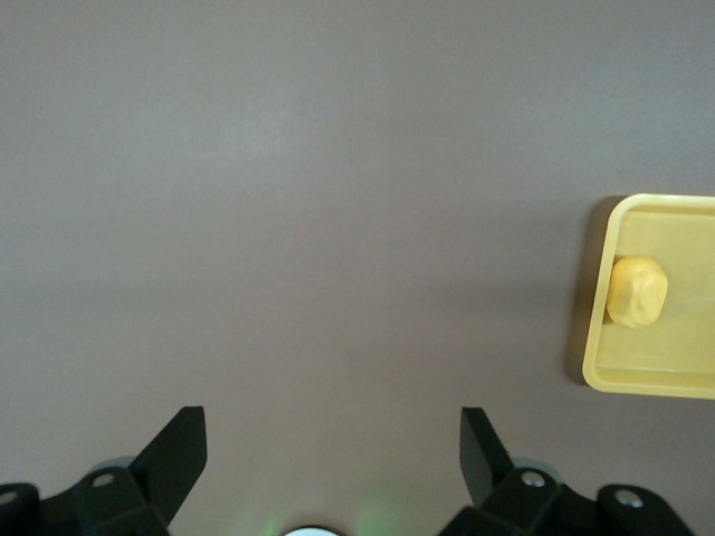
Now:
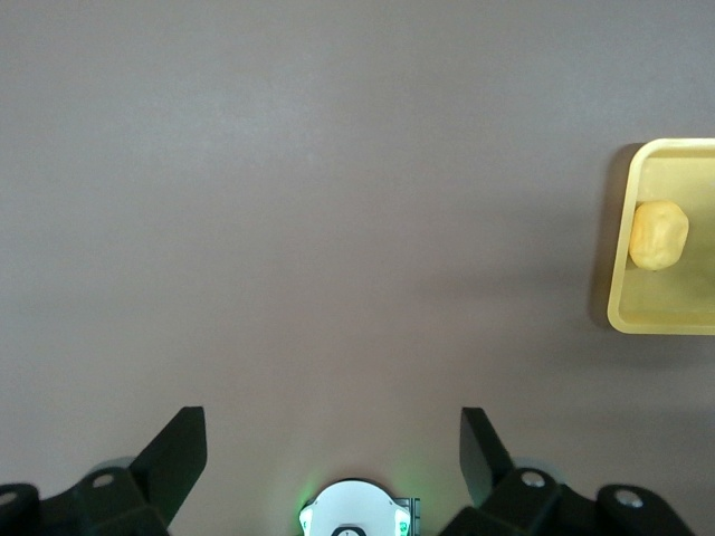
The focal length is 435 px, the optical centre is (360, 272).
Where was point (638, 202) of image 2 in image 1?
[616, 256]
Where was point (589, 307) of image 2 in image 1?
[564, 361]
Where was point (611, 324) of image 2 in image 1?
[586, 380]
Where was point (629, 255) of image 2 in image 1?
[606, 310]
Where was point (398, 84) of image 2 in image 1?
[373, 124]
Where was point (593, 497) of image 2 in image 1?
on the gripper
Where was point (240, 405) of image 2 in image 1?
hidden
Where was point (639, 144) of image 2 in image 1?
[619, 197]
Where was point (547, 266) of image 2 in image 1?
[522, 316]
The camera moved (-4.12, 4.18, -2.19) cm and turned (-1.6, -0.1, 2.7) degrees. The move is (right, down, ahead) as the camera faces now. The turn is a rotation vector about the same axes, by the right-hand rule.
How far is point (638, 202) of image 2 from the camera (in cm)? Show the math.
Same point in image 1: (616, 256)
Lens distortion: small
Corrected for the turn = (616, 256) rotated by (1.6, 0.1, -2.7) degrees = (616, 232)
Shift in y = 232 - 202 = 30 px
Pixels from centre = 232 - 272 = -40 px
Depth = (focal length × move down - pixels from centre × move ahead) / shift = (435 × 4.18 - (-40) × (-2.19)) / 30 = (1818.3 - 87.6) / 30 = 1730.7 / 30 = 57.7 cm
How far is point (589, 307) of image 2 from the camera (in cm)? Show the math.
Same point in image 1: (564, 361)
Lens distortion: small
Corrected for the turn = (564, 361) rotated by (1.6, 0.1, -2.7) degrees = (568, 339)
Shift in y = 339 - 307 = 32 px
Pixels from centre = 339 - 272 = 67 px
Depth = (focal length × move down - pixels from centre × move ahead) / shift = (435 × 4.18 - 67 × (-2.19)) / 32 = (1818.3 - (-146.73)) / 32 = 1965.03 / 32 = 61.4 cm
